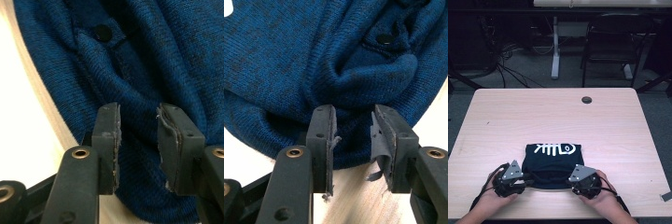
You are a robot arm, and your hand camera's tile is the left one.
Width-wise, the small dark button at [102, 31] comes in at 1.1 centimetres.
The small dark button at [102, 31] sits 13.5 centimetres from the camera.
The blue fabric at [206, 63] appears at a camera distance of 11.1 centimetres.
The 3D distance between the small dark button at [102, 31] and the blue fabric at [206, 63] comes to 6.7 centimetres.
